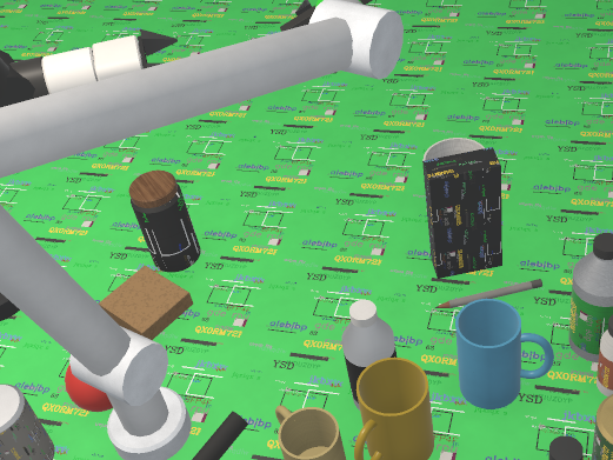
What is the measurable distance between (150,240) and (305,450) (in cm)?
39.0

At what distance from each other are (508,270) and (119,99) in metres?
0.625

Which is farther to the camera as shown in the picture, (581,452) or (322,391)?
(322,391)

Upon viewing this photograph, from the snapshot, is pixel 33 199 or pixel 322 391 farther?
pixel 33 199

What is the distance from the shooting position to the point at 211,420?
113.6cm

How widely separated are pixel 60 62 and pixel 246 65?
45.1 cm

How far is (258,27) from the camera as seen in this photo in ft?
5.867

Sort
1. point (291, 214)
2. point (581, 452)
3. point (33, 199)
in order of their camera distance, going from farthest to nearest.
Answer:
1. point (33, 199)
2. point (291, 214)
3. point (581, 452)

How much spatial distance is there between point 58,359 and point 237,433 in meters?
0.397

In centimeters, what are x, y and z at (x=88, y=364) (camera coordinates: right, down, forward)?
(-23.0, 14.2, 98.1)

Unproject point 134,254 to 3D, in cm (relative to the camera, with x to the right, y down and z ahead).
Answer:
(-25.5, 3.7, 137.6)

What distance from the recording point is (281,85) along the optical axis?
94.3cm

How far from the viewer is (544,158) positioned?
4.558 ft

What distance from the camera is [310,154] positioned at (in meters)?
1.483

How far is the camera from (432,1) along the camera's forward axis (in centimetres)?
175.8

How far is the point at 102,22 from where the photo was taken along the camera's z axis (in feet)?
6.217

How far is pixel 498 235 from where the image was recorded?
1.205m
